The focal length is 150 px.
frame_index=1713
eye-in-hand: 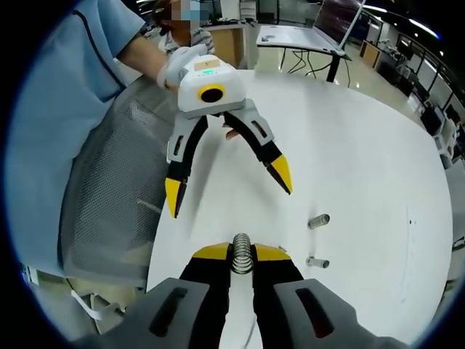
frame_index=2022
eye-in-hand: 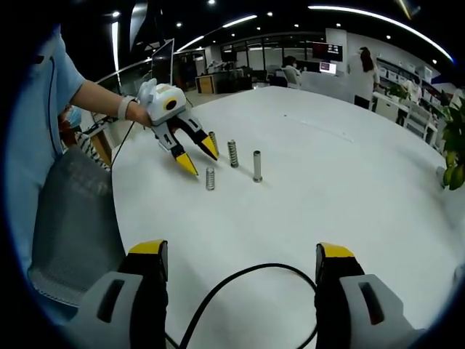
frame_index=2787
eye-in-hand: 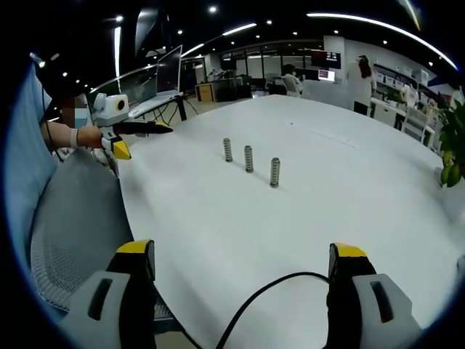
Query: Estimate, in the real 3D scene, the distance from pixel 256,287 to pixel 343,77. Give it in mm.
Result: Approximately 3467 mm
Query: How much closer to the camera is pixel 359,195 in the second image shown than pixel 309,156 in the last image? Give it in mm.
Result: 134 mm
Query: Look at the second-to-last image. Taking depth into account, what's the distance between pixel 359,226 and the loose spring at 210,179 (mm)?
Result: Approximately 273 mm
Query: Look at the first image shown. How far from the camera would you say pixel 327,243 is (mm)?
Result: Approximately 210 mm
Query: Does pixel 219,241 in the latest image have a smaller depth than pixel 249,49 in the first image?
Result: Yes
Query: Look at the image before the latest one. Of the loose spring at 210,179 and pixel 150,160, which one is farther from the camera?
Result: Pixel 150,160
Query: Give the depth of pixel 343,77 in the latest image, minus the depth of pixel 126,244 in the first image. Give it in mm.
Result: 1798 mm
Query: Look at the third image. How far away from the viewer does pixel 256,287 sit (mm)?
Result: Approximately 148 mm
